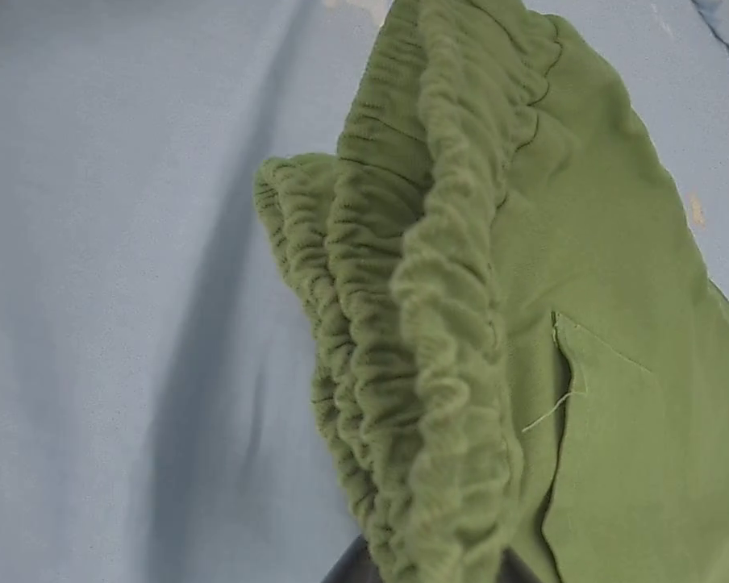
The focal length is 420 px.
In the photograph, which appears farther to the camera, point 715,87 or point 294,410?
point 715,87

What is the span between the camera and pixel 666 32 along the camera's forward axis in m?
0.349

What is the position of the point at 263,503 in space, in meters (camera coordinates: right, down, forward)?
(-0.031, 0.061, 0.113)

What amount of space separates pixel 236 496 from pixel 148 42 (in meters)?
0.138

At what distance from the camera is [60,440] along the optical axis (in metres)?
0.092

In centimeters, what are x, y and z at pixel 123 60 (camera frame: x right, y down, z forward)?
(-7.4, -7.0, 11.1)

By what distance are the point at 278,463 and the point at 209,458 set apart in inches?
0.80

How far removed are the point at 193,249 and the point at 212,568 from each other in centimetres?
9.0

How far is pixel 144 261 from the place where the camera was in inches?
4.25

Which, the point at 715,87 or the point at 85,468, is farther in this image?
the point at 715,87

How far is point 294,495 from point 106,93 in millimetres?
130

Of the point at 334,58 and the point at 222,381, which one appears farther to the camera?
the point at 334,58

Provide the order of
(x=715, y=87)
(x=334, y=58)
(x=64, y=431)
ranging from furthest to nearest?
(x=715, y=87)
(x=334, y=58)
(x=64, y=431)

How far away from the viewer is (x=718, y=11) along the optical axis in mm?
475

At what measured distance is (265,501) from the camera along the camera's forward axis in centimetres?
11.3

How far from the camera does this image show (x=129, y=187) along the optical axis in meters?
0.109

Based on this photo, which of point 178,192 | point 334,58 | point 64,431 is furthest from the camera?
point 334,58

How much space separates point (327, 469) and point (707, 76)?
646 mm

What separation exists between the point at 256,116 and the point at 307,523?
12.7cm

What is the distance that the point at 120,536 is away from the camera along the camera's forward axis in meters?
0.093

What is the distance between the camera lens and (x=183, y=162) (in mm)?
116

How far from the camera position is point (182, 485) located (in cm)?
10.4

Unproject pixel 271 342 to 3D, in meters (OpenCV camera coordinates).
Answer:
(-0.027, 0.015, 0.122)
